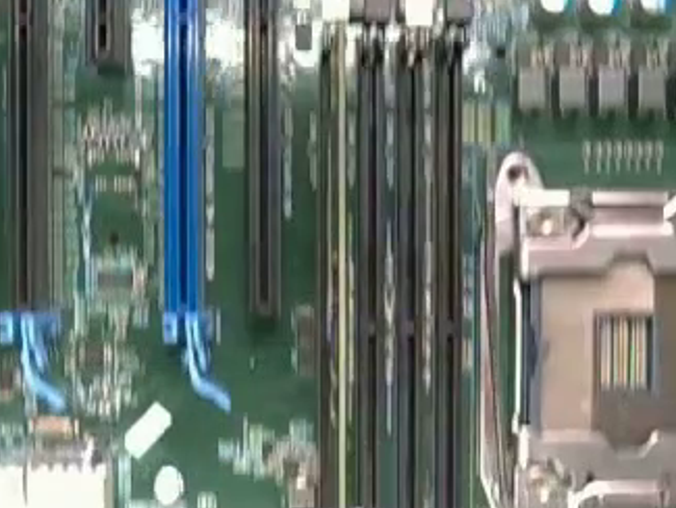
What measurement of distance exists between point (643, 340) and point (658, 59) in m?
0.075

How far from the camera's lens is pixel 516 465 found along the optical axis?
8.54 inches

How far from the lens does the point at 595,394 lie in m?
0.219

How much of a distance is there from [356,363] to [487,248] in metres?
0.045

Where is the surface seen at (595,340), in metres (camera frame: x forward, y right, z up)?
(0.220, 0.068, -0.023)

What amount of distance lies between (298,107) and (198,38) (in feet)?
0.103

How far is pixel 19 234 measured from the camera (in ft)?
0.682

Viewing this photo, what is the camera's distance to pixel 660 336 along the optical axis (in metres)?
0.221

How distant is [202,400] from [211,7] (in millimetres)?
105

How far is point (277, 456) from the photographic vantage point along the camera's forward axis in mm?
217

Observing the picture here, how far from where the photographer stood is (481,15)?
0.731 ft

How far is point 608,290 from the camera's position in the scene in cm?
22.0

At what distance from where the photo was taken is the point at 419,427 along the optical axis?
0.217 metres

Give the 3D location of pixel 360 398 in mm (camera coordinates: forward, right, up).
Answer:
(216, 6, -38)

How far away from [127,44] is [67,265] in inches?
2.39

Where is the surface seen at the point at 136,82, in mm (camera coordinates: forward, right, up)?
(217, -54, 46)

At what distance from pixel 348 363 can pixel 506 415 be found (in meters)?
0.044

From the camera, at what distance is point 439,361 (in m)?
0.218
